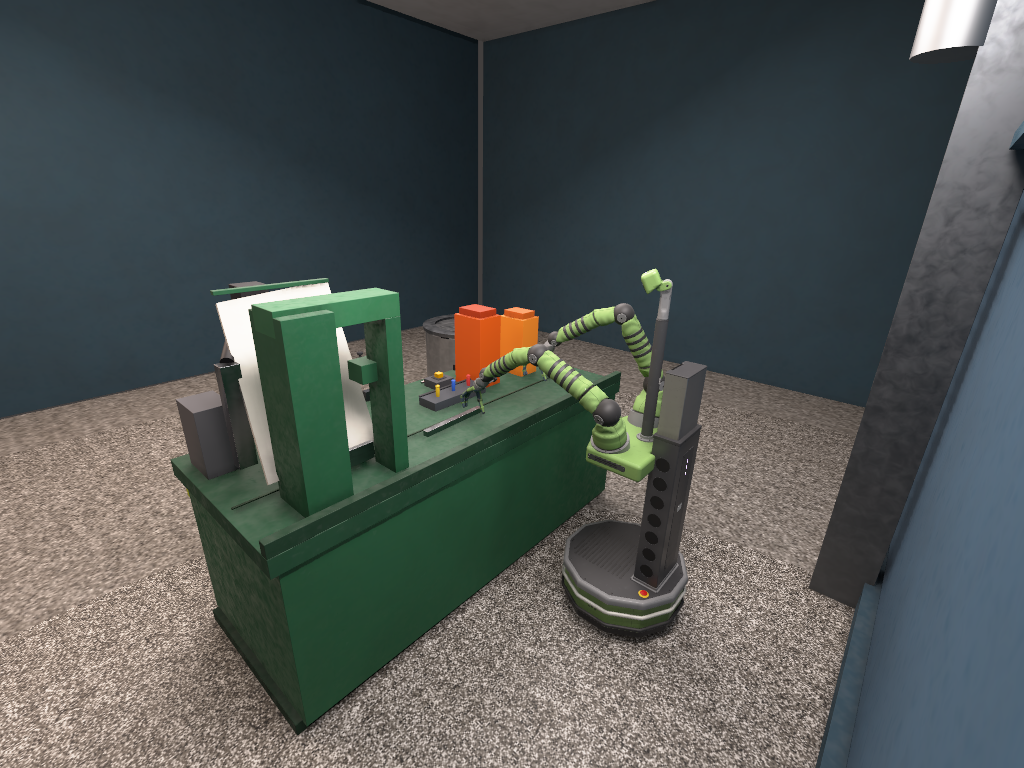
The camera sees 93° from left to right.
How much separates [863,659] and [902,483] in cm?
81.3

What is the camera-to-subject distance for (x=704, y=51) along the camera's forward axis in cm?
526.3

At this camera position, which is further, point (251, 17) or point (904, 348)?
point (251, 17)

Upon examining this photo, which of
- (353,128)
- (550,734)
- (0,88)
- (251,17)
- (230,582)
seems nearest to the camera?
(550,734)

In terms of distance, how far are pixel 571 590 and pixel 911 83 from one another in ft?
17.224

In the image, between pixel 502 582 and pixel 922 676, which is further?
pixel 502 582

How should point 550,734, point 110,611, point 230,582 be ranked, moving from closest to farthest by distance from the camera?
1. point 550,734
2. point 230,582
3. point 110,611

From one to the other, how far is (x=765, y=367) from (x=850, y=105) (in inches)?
106.01

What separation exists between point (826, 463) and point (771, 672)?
94.00 inches

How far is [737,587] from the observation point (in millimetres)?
2686

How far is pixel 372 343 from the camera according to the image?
75.50 inches

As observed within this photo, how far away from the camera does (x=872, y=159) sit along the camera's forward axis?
4.586 meters

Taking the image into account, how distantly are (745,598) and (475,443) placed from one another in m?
1.729

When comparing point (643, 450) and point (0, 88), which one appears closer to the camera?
point (643, 450)

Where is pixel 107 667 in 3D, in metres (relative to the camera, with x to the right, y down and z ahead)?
(-1.792, 1.256, 2.143)

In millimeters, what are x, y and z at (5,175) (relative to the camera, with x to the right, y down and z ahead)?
(-4245, -1747, 4054)

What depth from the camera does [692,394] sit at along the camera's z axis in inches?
79.44

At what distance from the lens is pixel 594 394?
6.704ft

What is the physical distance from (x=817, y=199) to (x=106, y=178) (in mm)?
6937

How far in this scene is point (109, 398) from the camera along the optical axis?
486.4 centimetres

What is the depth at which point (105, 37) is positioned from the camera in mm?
4294

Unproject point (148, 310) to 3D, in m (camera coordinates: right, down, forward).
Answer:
(-3.787, -0.766, 5.040)

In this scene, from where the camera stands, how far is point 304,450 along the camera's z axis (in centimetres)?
164.4
